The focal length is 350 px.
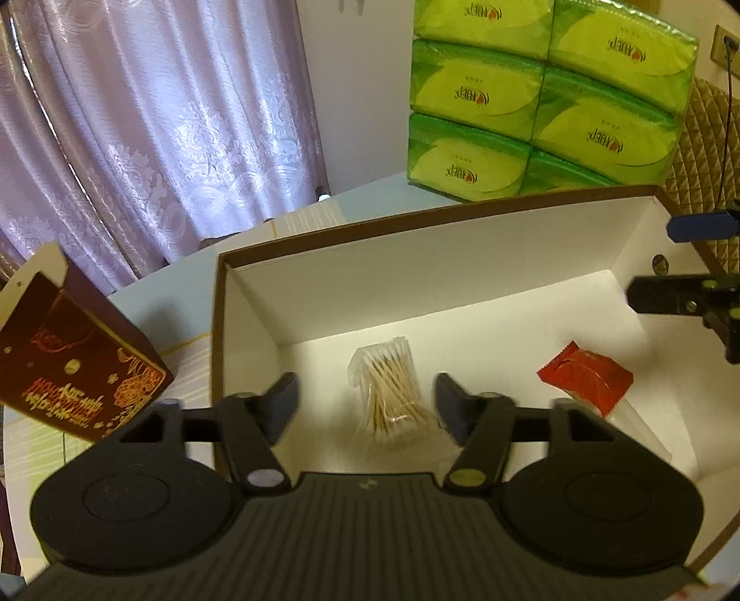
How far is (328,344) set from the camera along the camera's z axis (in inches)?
10.99

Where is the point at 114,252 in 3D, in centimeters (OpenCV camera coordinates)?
(-92.3, -15.9, 100.3)

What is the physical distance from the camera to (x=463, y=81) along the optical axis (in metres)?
0.271

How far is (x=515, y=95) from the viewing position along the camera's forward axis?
0.252 metres

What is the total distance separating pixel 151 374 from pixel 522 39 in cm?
42.5

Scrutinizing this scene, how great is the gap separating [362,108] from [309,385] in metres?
0.723

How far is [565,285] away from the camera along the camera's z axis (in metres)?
0.292

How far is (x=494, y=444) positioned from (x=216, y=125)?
1.192 m

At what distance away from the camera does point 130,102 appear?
0.759 meters

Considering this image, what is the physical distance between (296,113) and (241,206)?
1.384ft

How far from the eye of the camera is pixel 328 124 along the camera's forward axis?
1.013 meters

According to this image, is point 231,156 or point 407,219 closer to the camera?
point 407,219

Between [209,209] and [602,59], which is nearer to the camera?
[602,59]

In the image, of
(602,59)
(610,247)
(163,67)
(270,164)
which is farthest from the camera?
(270,164)

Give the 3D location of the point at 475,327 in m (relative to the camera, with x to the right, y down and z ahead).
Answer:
(0.090, 0.026, 0.278)

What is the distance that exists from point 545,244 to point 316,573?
10.13 inches

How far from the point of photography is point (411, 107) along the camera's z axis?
0.319m

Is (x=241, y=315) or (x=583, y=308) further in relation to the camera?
(x=583, y=308)

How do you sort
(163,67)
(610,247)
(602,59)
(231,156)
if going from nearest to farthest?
(602,59) → (610,247) → (163,67) → (231,156)

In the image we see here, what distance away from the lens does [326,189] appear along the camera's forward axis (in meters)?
1.353

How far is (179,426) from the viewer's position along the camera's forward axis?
0.075 m

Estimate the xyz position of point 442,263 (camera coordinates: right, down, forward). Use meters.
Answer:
(0.051, -0.022, 0.232)

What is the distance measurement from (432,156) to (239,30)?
868 millimetres
